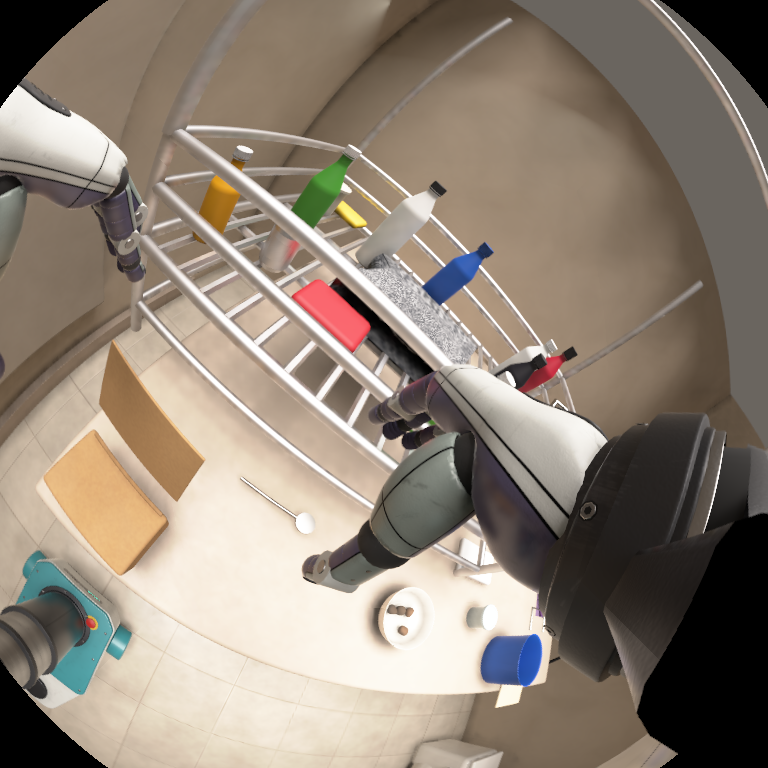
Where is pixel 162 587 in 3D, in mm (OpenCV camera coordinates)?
(-342, 314, 264)

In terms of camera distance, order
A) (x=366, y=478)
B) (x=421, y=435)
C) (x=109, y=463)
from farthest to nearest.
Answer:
(x=366, y=478), (x=109, y=463), (x=421, y=435)

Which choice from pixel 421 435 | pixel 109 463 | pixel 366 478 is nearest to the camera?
pixel 421 435

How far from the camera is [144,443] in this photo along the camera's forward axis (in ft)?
0.710

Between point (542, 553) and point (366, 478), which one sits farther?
point (366, 478)

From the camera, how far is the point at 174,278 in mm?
296

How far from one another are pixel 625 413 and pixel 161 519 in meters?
2.199

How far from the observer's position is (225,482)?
43.3 centimetres

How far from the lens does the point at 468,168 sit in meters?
0.966

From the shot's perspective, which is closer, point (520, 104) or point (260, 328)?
point (260, 328)

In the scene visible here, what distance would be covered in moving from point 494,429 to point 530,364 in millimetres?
548

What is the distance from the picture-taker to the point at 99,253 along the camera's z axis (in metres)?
0.508

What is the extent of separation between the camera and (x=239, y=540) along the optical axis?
1.298ft

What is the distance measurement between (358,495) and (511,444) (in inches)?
19.16

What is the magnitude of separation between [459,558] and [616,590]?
0.695 meters

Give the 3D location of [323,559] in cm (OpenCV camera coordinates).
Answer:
(-2.7, 7.8, 10.8)

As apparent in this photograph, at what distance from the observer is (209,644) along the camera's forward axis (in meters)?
0.601

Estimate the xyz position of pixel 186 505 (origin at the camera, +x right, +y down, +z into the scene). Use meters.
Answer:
(-0.328, 0.202, 0.365)

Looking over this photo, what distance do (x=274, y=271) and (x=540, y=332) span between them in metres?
1.358

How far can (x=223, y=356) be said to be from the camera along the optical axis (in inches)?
21.54

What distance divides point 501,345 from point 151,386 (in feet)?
4.948

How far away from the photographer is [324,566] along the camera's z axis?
103 mm
